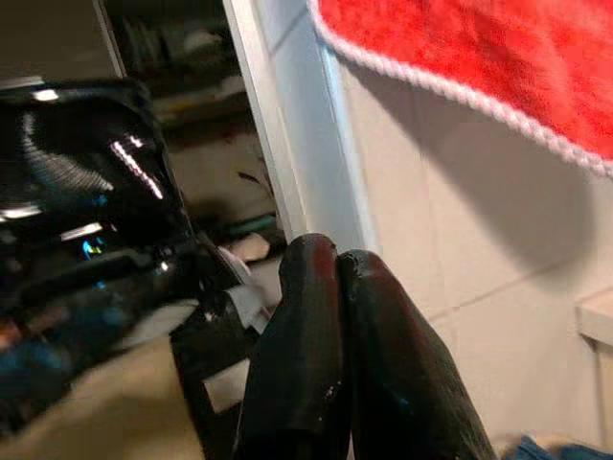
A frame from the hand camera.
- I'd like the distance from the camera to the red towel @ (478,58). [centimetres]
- Looks like 22.1 centimetres.
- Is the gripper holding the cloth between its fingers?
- No, it isn't.
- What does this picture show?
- Two dark, shiny gripper fingers point toward a pale tiled wall, with a red cloth with a pale edge at the upper right and blurry, cluttered shelves and shiny black items on the left.
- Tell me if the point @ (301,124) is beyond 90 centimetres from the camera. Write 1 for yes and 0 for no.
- 0
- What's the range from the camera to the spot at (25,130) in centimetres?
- I'd say 74.3 centimetres.
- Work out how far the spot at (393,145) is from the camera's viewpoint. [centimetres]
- About 31.6 centimetres.
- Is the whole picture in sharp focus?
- No, much of it is blurry.
